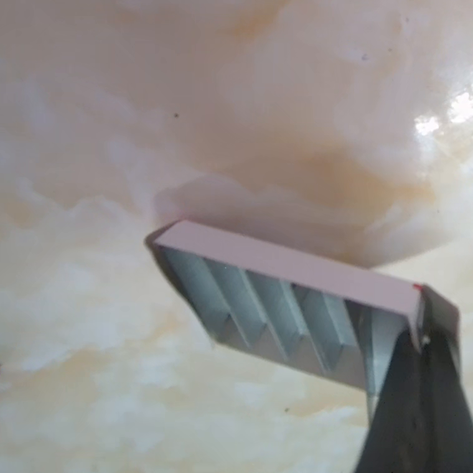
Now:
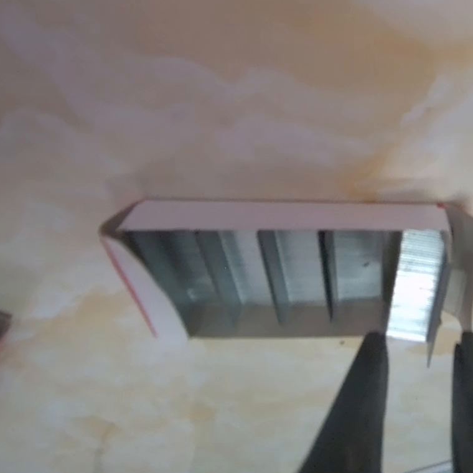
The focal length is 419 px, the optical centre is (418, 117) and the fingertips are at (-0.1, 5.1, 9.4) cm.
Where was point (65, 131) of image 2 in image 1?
[121, 214]
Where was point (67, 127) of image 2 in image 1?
[123, 211]
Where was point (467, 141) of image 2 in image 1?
[409, 248]
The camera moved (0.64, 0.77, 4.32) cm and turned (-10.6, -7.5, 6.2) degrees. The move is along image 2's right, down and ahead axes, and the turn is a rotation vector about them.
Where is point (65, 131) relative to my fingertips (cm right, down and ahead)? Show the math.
Match in image 1: (121, 214)
Lens distortion: small
Corrected for the turn = (121, 214) rotated by (10.6, 7.5, -6.2) degrees = (211, 156)
Shift in x = 211 - 65 = 146 px
Pixels from centre = 211 - 418 = -207 px
Depth = (focal length * move right - pixels from centre * move ahead) / shift = (419 * 0.64 - (-207) * 4.32) / 146 = (268.16 - (-894.24)) / 146 = 1162.4 / 146 = 8.0 cm
Right of the camera = (x - centre x) * depth / focal length = (65 - 418) * 8.0 / 419 = -6.7 cm
Down from the camera = (y - centre y) * depth / focal length = (131 - 117) * 8.0 / 419 = 0.3 cm
From the fingertips = (right, down, depth) - fingertips = (-6.7, 0.3, 8.0) - (-0.1, 5.1, 9.4) = (-6.6, -4.8, -1.4) cm
Would closing now pinch that exact spot? no
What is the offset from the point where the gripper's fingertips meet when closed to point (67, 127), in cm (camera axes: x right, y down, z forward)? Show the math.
Match in image 1: (123, 211)
Lens distortion: small
Corrected for the turn = (123, 211) rotated by (10.6, 7.5, -6.2) degrees = (212, 153)
Shift in x = 212 - 67 = 145 px
Pixels from centre = 212 - 418 = -206 px
Depth = (focal length * move right - pixels from centre * move ahead) / shift = (419 * 0.64 - (-206) * 4.32) / 145 = (268.16 - (-889.92)) / 145 = 1158.08 / 145 = 8.0 cm
Right of the camera = (x - centre x) * depth / focal length = (67 - 418) * 8.0 / 419 = -6.7 cm
Down from the camera = (y - centre y) * depth / focal length = (127 - 117) * 8.0 / 419 = 0.2 cm
From the fingertips = (right, down, depth) - fingertips = (-6.7, 0.2, 8.0) - (-0.1, 5.1, 9.4) = (-6.6, -4.9, -1.4) cm
Would closing now pinch that exact spot? no
